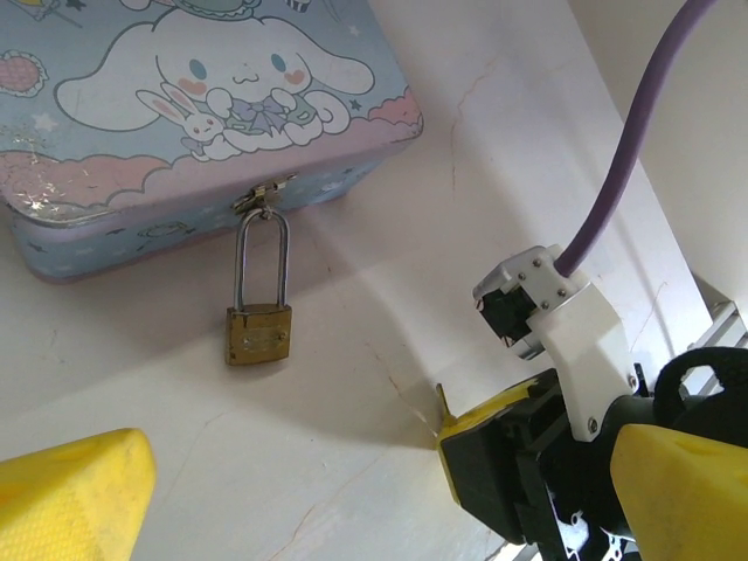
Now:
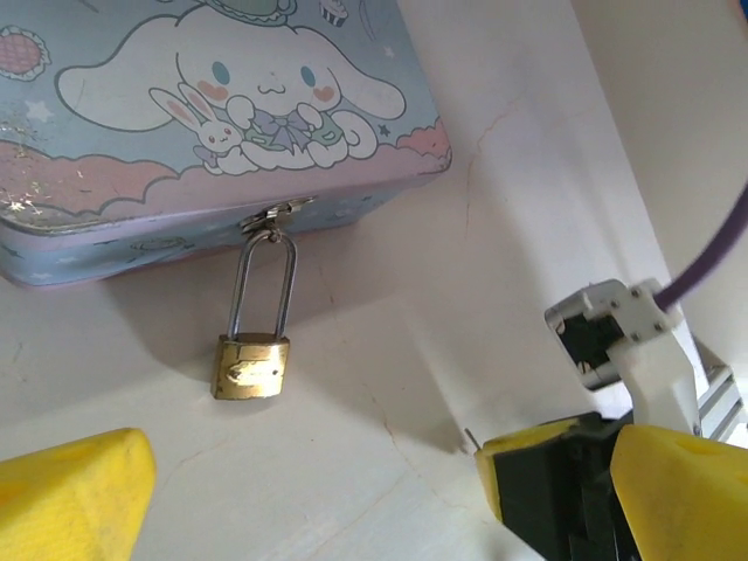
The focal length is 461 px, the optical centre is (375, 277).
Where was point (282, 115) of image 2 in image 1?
[258, 101]
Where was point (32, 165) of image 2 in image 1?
[45, 169]
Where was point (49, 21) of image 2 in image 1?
[42, 41]
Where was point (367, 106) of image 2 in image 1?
[337, 84]
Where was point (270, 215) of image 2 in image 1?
[258, 194]
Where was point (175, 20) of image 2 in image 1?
[151, 26]
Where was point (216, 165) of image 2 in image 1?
[203, 153]
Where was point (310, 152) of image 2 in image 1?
[287, 132]
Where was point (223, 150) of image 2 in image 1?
[208, 139]
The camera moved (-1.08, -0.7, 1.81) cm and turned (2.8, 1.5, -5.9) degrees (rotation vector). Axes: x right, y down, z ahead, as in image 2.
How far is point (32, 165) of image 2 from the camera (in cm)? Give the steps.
Match in image 1: (45, 169)
Lens distortion: small
Without the rotation = (45, 169) rotated by (-2.8, -1.5, 5.9) degrees = (42, 157)
Disparity in x = 42 - 32 = 10 px
Pixels from centre = 42 - 375 = -333 px
Depth = (focal length · move right - pixels from centre · move ahead) / disparity = (461 · (-1.08) - (-333) · 1.81) / 10 = (-497.88 - (-602.73)) / 10 = 104.85 / 10 = 10.5 cm
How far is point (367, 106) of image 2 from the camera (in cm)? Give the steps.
Match in image 1: (337, 84)
Lens distortion: small
Without the rotation = (337, 84) rotated by (-2.8, -1.5, 5.9) degrees = (344, 106)
Disparity in x = 344 - 367 = -23 px
Pixels from centre = 344 - 375 = -31 px
Depth = (focal length · move right - pixels from centre · move ahead) / disparity = (461 · (-1.08) - (-31) · 1.81) / (-23) = (-497.88 - (-56.11)) / (-23) = -441.77 / (-23) = 19.2 cm
